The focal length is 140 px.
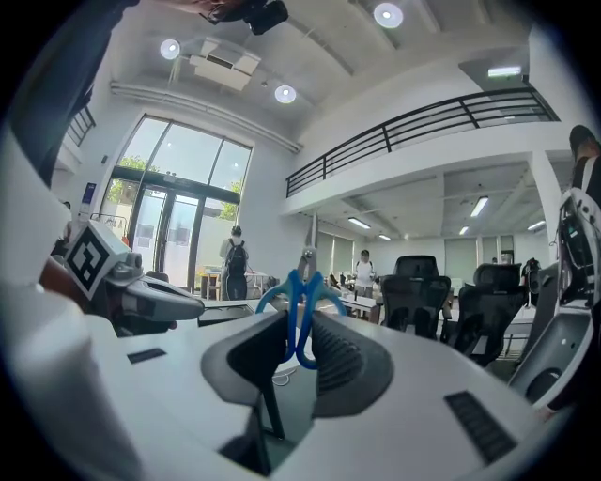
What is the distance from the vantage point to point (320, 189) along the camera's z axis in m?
3.06

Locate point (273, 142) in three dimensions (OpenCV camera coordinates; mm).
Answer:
(-1011, -3432, 4238)

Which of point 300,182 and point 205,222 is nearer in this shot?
point 205,222

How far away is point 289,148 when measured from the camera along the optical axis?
4445 mm

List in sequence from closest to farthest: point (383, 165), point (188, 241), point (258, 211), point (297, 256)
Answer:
point (383, 165) → point (188, 241) → point (258, 211) → point (297, 256)

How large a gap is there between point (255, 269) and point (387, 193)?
3.82 metres

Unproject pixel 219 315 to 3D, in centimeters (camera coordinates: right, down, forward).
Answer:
(-35.5, 30.9, 51.1)

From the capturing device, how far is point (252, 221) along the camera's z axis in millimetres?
3856

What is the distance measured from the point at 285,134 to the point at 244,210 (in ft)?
10.53

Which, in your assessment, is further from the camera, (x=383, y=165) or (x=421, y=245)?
(x=421, y=245)

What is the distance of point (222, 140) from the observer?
11.201ft

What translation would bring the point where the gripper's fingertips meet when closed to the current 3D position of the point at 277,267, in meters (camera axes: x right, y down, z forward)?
(-0.784, 0.722, 4.179)

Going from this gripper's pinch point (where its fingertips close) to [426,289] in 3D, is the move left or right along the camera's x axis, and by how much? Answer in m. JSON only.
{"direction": "right", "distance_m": 0.861}

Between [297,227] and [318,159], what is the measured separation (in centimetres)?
229.7

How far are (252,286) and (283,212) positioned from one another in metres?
2.31

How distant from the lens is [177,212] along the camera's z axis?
2.78 metres

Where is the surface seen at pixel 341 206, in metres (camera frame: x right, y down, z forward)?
(1.055, -0.994, 3.783)

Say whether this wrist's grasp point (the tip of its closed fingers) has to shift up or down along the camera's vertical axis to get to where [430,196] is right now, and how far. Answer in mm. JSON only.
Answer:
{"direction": "up", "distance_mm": 1047}

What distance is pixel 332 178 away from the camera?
2.80m

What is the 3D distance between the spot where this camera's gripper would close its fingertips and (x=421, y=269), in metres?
1.07

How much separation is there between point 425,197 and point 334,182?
210.8 cm

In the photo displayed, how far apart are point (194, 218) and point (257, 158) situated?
8.445ft

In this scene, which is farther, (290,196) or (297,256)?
(297,256)

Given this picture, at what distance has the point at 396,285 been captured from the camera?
2.922ft

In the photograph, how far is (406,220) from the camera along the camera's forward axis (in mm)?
4029

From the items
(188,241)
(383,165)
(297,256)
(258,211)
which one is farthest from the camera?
(297,256)

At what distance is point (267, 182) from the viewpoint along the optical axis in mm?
4148
